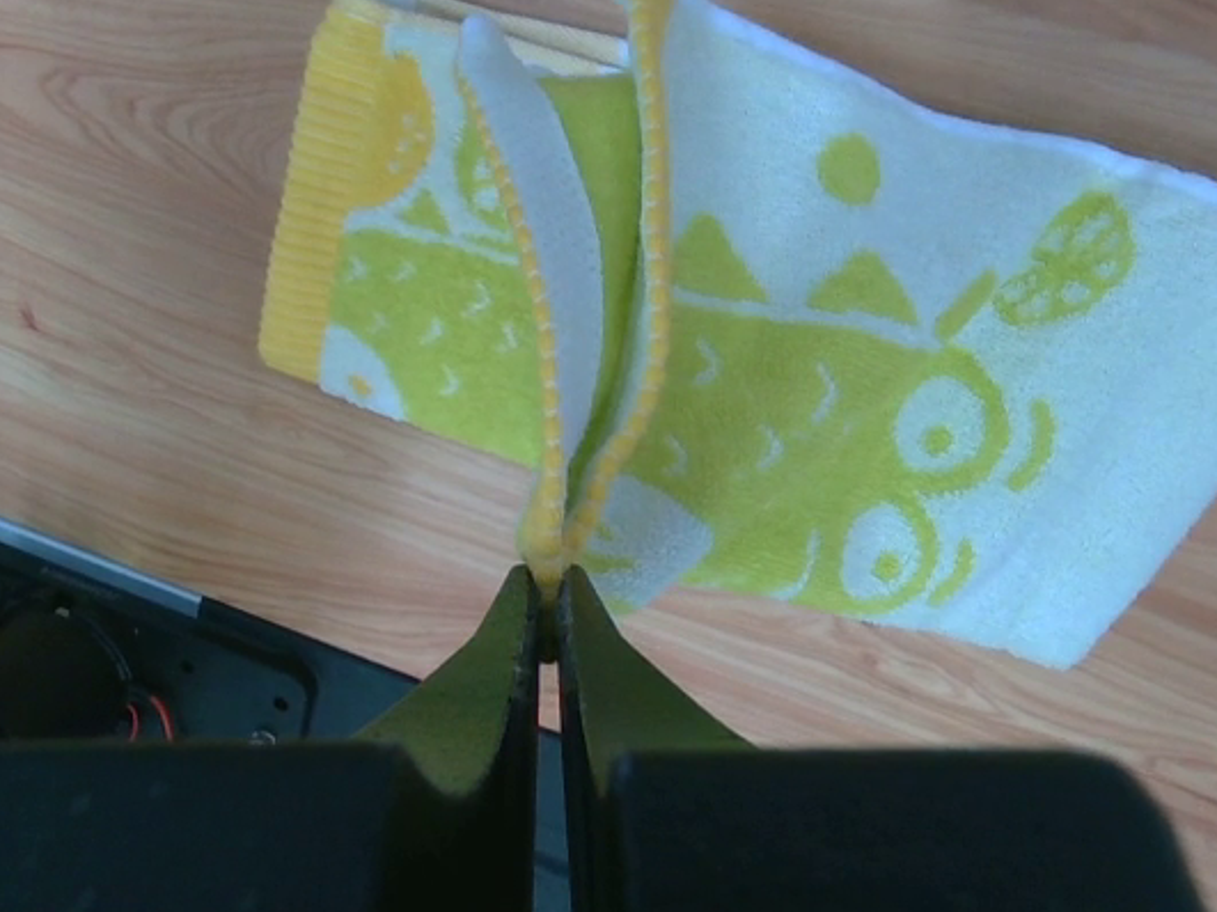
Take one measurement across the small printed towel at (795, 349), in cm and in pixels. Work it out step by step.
Actual size ≈ 26.4 cm
Edges: (294, 151), (1202, 510)
Size in pixels = √((1202 - 294)² + (510 - 151)²) = 976 px
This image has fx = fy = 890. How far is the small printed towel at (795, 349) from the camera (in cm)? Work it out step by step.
Depth = focal length · actual size / size in pixels = 890 · 26.4 / 976 = 24.1 cm
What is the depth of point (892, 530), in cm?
24.4
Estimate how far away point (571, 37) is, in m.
0.232
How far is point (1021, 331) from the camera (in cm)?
22.3
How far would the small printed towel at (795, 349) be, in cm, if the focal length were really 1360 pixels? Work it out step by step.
Depth = focal length · actual size / size in pixels = 1360 · 26.4 / 976 = 36.8 cm
